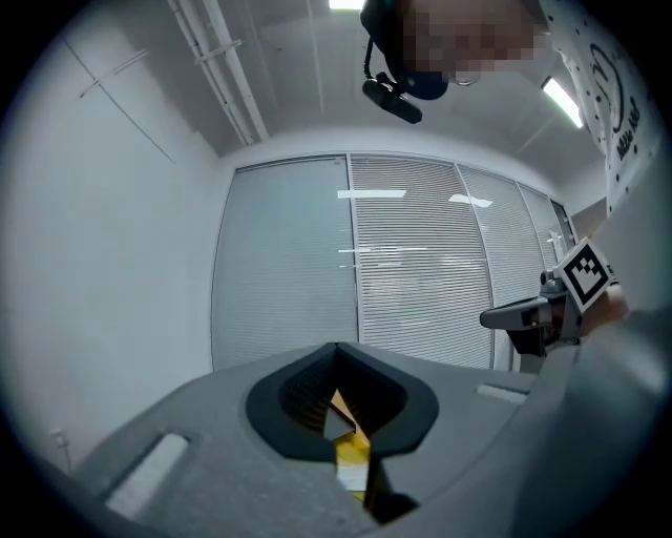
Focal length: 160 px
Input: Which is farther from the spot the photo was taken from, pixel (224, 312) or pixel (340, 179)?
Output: pixel (340, 179)
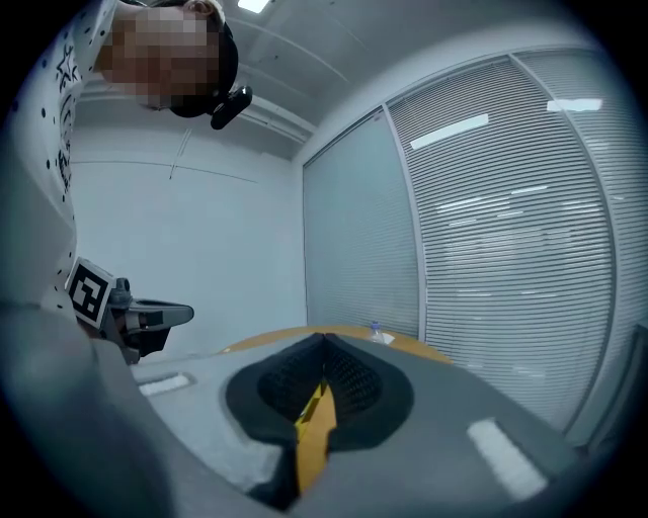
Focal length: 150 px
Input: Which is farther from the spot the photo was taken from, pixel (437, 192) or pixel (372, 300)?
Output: pixel (372, 300)
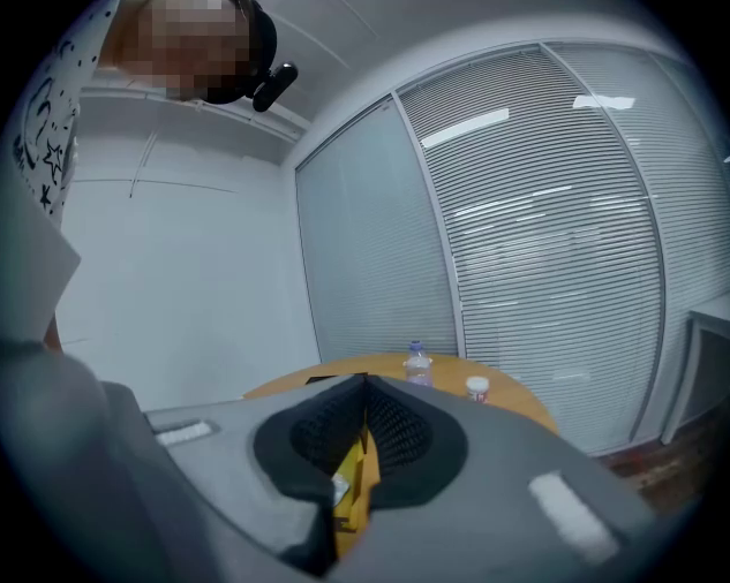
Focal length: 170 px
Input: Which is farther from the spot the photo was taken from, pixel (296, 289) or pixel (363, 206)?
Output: pixel (296, 289)
